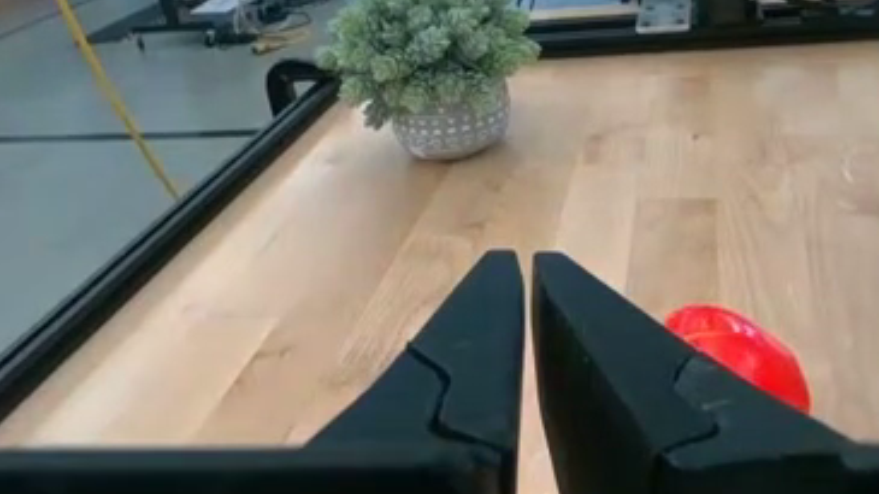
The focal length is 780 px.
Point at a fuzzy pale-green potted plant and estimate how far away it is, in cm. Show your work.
Location: (429, 49)
Edge pixels: (345, 7), (507, 93)
Size in pixels = √((507 − 345)² + (93 − 7)²) = 183 px
True size ≈ 13.0 cm
Depth = focal length × true size ÷ size in pixels = 780 × 13.0 ÷ 183 = 55.4 cm
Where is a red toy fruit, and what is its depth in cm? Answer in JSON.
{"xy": [711, 328], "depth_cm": 30.8}
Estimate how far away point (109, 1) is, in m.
5.21
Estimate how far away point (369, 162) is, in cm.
61.8
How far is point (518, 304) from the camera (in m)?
0.09
